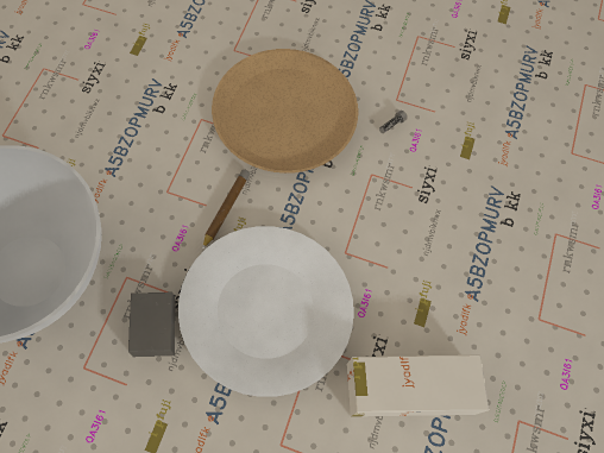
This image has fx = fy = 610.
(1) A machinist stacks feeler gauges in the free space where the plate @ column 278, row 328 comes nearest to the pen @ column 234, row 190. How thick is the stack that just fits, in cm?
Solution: 1.0 centimetres
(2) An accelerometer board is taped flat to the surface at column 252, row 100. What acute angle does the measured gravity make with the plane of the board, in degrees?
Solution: 90°
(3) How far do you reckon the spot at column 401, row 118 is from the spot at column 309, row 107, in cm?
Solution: 9.7 centimetres
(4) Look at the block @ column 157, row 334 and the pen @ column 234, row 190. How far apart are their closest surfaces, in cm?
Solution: 5.5 centimetres
